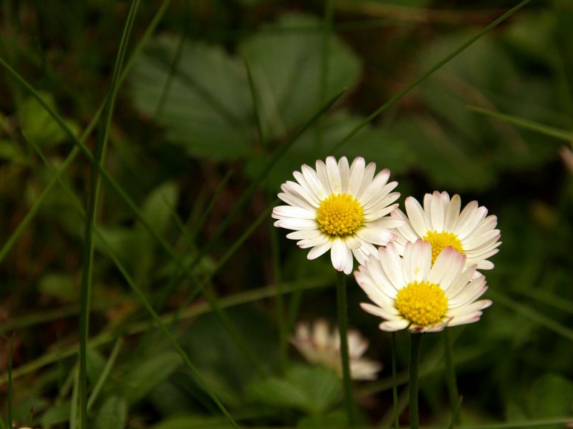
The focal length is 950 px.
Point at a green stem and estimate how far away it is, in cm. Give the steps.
Position in the image: (450, 370)
Edge pixels: (446, 327), (456, 419)
Size in pixels = √((456 - 446)² + (419 - 327)²) = 93 px
Real size ≈ 1.8 cm
Depth = focal length × real size / size in pixels = 950 × 1.8 / 93 = 18.4 cm
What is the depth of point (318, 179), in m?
0.178
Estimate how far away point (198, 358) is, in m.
0.235
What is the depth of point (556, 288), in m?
0.254
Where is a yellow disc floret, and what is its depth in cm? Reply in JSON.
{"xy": [422, 302], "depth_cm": 15.9}
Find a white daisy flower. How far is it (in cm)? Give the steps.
Position in the image: (422, 287)
Edge pixels: (356, 279), (490, 302)
Size in pixels = √((490 - 356)² + (302 - 279)²) = 136 px
Real size ≈ 2.3 cm
Depth = focal length × real size / size in pixels = 950 × 2.3 / 136 = 16.1 cm
